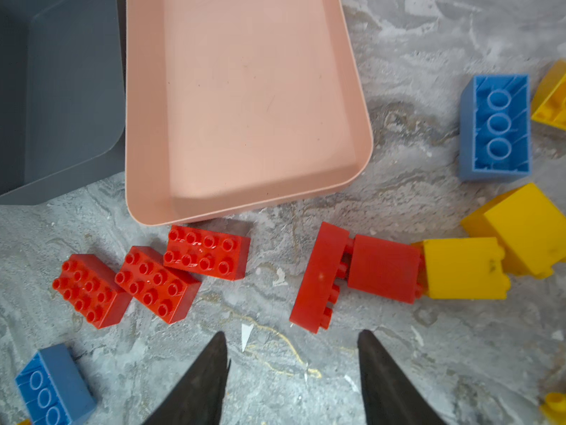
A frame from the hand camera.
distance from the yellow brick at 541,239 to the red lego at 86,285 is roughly 32.2cm
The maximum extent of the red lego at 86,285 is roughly 6.8cm.
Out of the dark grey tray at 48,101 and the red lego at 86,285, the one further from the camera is the dark grey tray.
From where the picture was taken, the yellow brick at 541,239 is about 13.0cm away.
